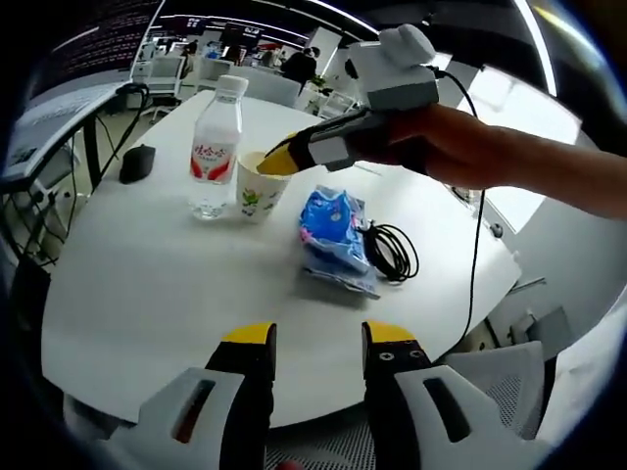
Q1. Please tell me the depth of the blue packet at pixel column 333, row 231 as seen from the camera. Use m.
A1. 0.289

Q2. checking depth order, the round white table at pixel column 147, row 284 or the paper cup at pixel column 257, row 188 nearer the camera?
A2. round white table

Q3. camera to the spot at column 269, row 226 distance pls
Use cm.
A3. 28.2

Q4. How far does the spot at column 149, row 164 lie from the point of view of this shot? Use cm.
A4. 23.2

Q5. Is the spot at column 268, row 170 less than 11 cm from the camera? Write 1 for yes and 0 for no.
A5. 0

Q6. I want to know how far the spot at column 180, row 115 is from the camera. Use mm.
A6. 433

